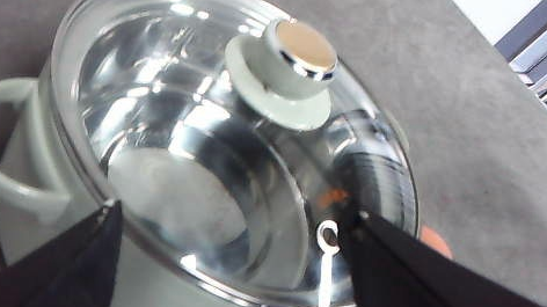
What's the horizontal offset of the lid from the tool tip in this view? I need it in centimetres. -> left: 1.8 cm
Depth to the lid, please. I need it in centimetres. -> 40.8 cm
